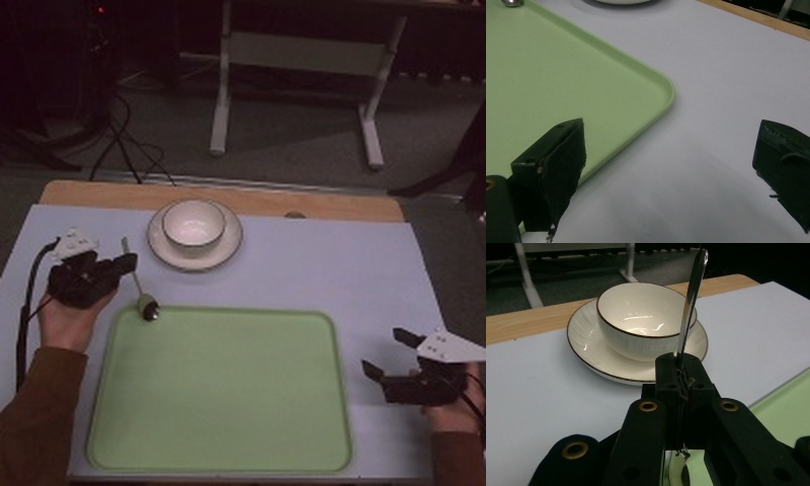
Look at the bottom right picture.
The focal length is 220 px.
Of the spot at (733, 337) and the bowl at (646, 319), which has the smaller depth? the bowl at (646, 319)
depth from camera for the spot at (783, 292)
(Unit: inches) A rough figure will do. ~21 in
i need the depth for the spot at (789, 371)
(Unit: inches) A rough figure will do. ~12 in
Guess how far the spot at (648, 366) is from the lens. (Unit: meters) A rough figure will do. ~0.28 m
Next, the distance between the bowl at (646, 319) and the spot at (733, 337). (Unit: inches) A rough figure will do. ~6 in
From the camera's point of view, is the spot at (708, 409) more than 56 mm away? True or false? true
